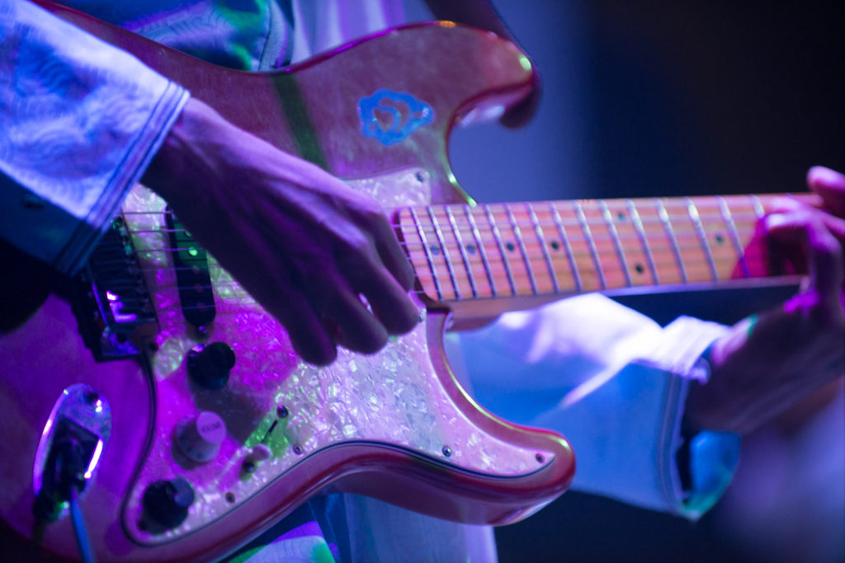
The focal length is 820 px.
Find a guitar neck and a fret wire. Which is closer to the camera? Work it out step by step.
Guitar neck: at (587, 248), depth ≈ 54.2 cm
Fret wire: at (427, 253), depth ≈ 49.2 cm
Depths: 49.2 < 54.2
Closer to the camera: fret wire
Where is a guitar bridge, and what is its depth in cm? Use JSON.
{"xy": [114, 297], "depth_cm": 40.7}
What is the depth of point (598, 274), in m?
0.539
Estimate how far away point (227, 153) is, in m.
0.388
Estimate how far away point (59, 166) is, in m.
0.382
